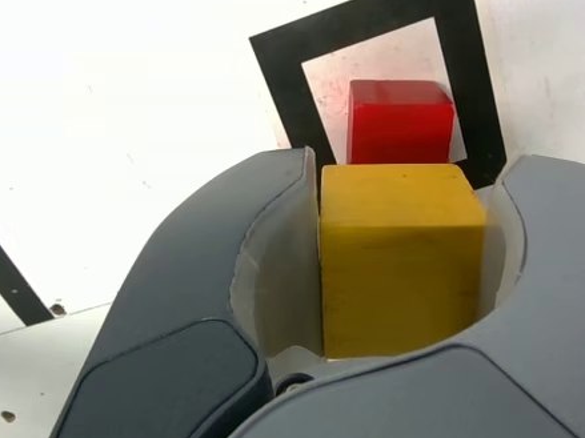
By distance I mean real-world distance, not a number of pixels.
How far are the spot at pixel 301,144 and the spot at pixel 139,59 from each other? Answer: 8.4 centimetres
How far into the scene is the spot at pixel 39,209, counting from the camera? Answer: 27.6 centimetres
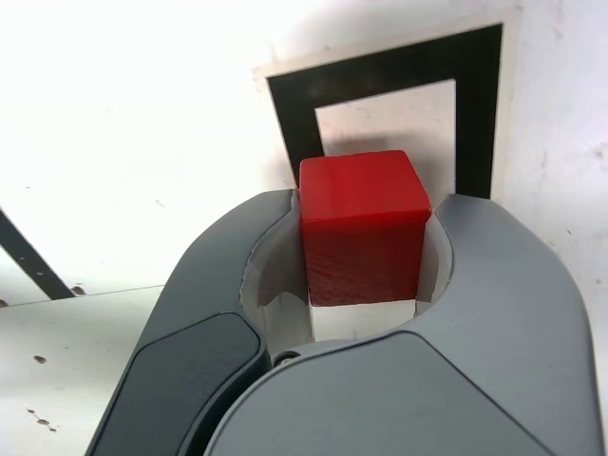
How far are the spot at pixel 368,60 and the spot at pixel 193,96 from each other? Answer: 7.9 centimetres
How far into the scene is the spot at pixel 368,60, counting from the camera? Answer: 15.5 centimetres
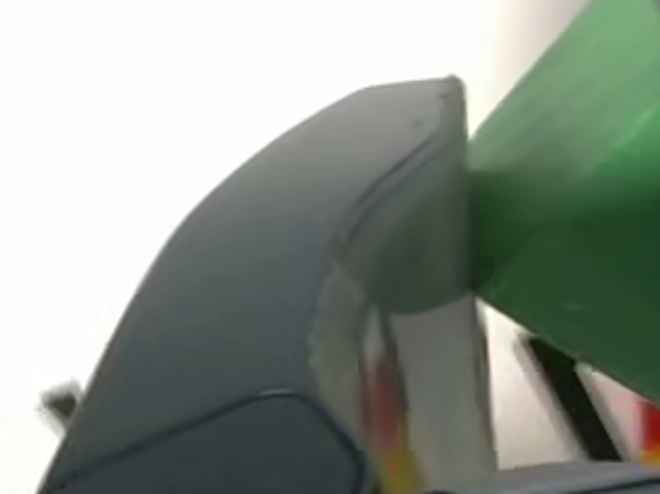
How far are the spot at pixel 583,402 and the spot at pixel 239,434 from each other? Answer: 29.8 centimetres
How far into the scene is the spot at pixel 583,402, counting from the camera? Answer: 35.2 centimetres
